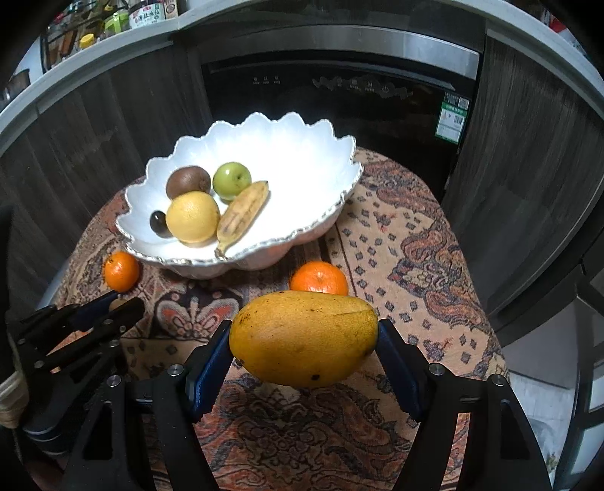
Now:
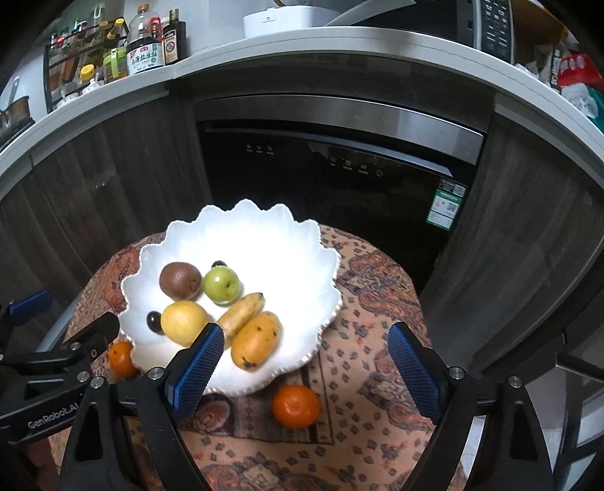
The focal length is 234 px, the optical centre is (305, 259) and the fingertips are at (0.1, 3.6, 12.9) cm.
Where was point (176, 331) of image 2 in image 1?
[182, 218]
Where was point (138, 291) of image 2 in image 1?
[142, 199]
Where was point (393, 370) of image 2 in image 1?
[423, 257]
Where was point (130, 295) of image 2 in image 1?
[133, 202]
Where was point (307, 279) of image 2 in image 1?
[321, 169]
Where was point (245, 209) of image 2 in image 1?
[255, 122]
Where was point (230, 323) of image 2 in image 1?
[241, 206]
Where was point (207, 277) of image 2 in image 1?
[217, 172]
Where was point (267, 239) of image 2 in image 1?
[278, 145]
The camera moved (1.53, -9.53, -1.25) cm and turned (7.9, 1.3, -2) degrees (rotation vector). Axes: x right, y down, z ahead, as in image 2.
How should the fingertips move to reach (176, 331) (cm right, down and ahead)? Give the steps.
Same point in image 1: (182, 218)
Lens distortion: too large to triangulate
Depth by eye ≈ 22.1 cm
Right of the camera ≈ -14.2 cm
Down from the camera ≈ 7.8 cm
From the fingertips = (right, down, depth) - fingertips = (-14.2, 7.8, 22.1) - (0.1, 3.6, 12.9) = (-14.3, 4.2, 9.2) cm
Between the fingers? no
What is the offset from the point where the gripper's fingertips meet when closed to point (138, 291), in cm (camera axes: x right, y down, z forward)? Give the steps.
Same point in image 1: (142, 199)
Lens distortion: too large to triangulate
Depth by eye ≈ 25.9 cm
Right of the camera ≈ -22.9 cm
Down from the camera ≈ 4.4 cm
From the fingertips = (right, down, depth) - fingertips = (-22.9, 4.4, 25.9) - (0.1, 3.6, 12.9) = (-23.0, 0.8, 13.0) cm
Between the fingers? no
